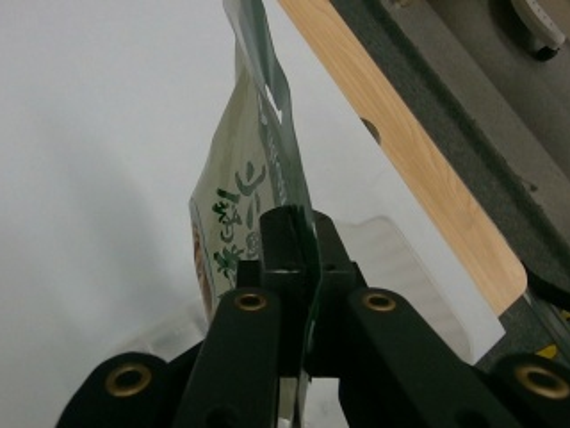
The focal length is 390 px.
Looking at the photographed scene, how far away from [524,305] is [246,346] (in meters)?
1.375

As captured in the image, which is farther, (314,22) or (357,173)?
(314,22)

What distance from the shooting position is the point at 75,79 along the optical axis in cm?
34.7

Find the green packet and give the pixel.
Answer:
(243, 214)

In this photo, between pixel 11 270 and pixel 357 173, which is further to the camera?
pixel 357 173

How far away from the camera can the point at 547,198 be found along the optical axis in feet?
4.467

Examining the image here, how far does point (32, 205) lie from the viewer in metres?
0.301

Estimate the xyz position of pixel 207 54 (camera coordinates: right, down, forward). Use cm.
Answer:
(-8.2, -16.7, 40.0)

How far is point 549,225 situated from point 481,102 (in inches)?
18.77

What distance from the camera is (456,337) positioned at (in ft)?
0.951

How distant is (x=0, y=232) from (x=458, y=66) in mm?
1540

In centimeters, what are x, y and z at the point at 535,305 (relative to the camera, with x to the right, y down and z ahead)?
(74.1, 27.3, 119.6)

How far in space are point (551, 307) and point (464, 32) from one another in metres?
1.029

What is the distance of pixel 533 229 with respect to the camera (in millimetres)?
1299

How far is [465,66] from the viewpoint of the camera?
4.786 feet

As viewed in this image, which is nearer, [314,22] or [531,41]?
[314,22]

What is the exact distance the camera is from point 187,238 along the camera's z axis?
33.2 centimetres

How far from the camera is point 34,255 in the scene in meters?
0.290
